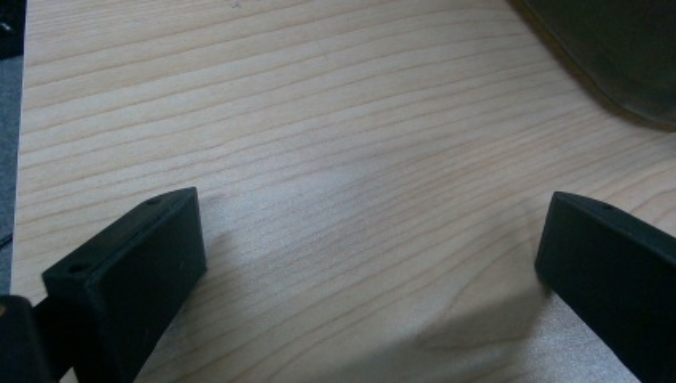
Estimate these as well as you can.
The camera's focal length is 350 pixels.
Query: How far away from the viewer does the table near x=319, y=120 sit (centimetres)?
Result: About 11.9 centimetres.
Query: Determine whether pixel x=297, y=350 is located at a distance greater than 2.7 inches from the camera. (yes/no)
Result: Yes
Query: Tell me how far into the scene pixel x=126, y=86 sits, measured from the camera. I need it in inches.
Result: Approximately 4.9 inches.
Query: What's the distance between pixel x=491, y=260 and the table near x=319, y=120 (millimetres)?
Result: Roughly 70 millimetres in a straight line.
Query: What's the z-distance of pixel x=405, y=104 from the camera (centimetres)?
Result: 12.2 centimetres or so.
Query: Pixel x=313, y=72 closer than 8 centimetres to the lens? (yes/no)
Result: No
